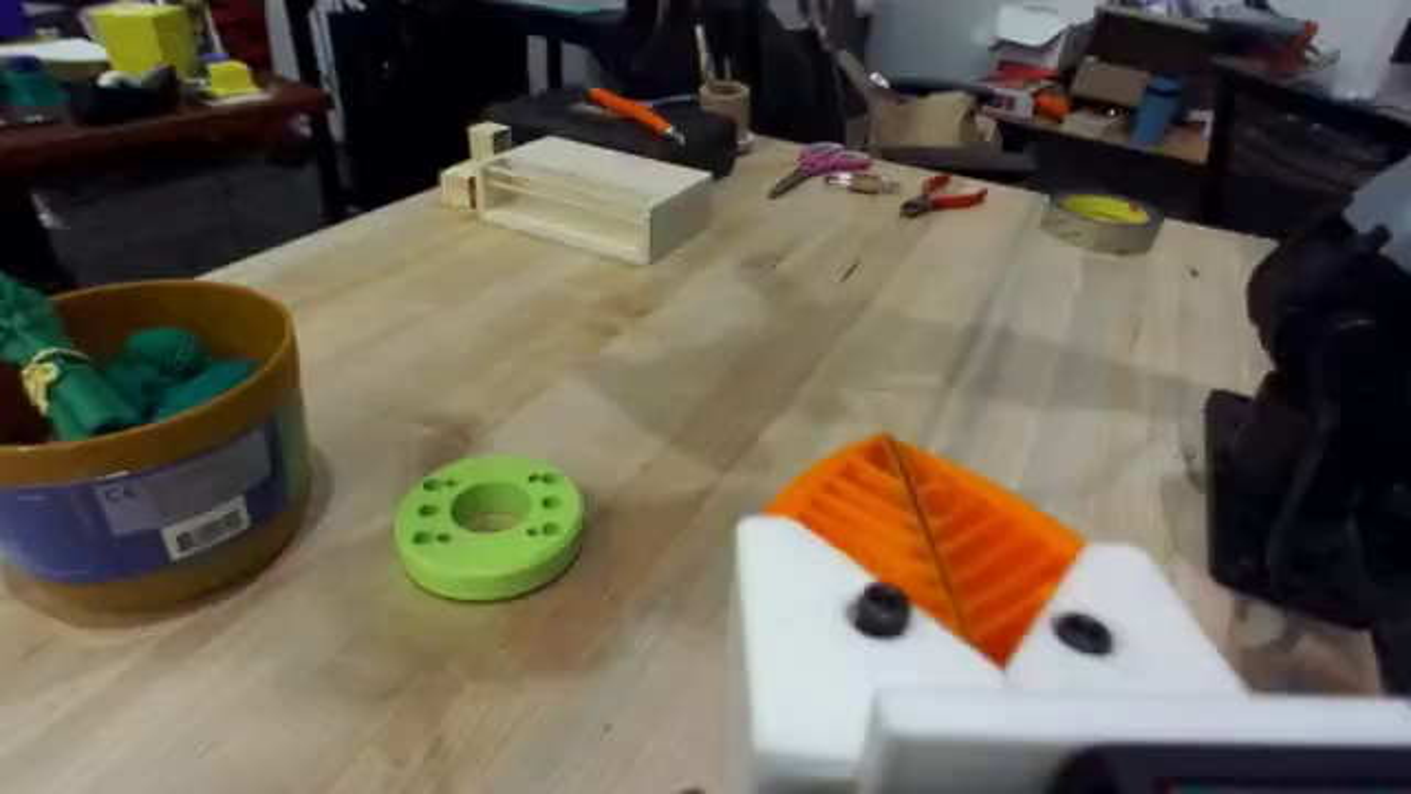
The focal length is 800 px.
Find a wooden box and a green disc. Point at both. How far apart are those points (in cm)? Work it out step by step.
Wooden box: pixel (614, 201), depth ≈ 67.5 cm
Green disc: pixel (488, 530), depth ≈ 39.6 cm
Gap across the image ≈ 23.5 cm
Depth gap = 67.5 - 39.6 = 27.9 cm
Distance = √(gap across the image² + depth gap²) = √(23.5² + 27.9²) = 36.5 cm
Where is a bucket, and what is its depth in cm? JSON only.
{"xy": [148, 510], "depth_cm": 31.1}
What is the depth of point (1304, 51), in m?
1.827
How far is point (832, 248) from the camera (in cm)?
73.3
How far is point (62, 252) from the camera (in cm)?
256.1
